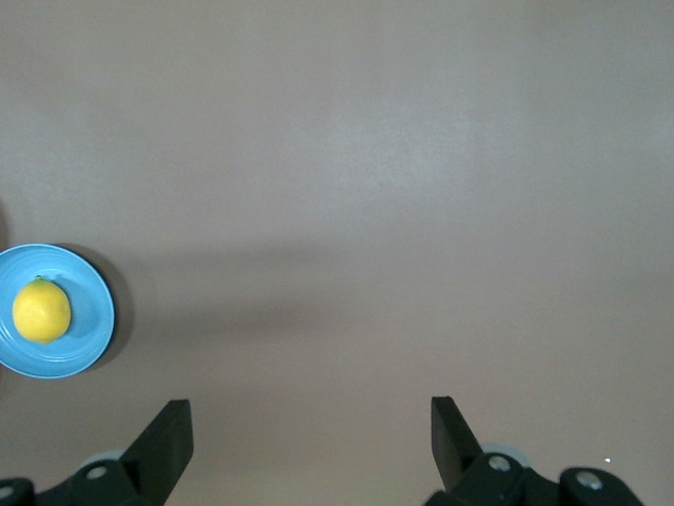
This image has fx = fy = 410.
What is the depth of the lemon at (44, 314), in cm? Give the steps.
Physical size ~ 7.8 cm
Opposite edges: (20, 290), (62, 333)
Size in the image = sqrt((62 - 20)**2 + (333 - 290)**2) = 60 px
Distance = focal length * physical size / size in the image = 410 * 7.8 / 60 = 53.3 cm
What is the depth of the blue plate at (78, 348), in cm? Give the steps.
Physical size ~ 19.3 cm
Opposite edges: (57, 247), (57, 377)
Size in the image = 377 - 247 = 130 px
Distance = focal length * physical size / size in the image = 410 * 19.3 / 130 = 60.9 cm
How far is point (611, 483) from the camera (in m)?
0.093
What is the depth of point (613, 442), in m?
0.649
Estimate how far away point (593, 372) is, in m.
0.634
